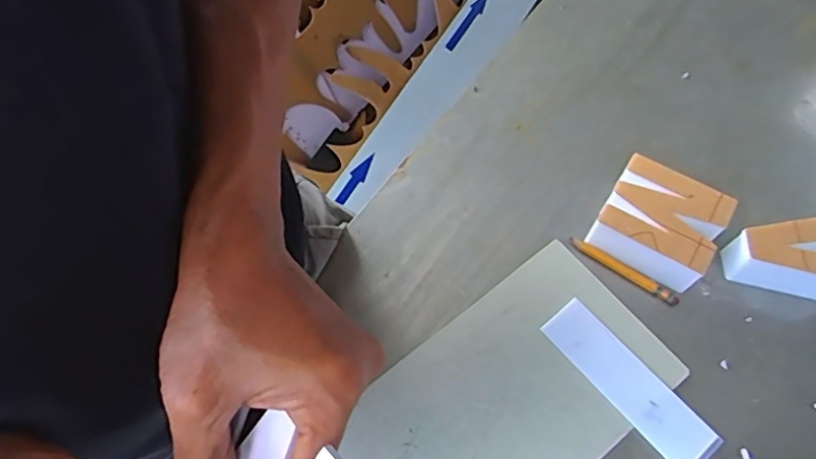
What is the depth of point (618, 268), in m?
0.461
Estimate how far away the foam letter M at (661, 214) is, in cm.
45.8
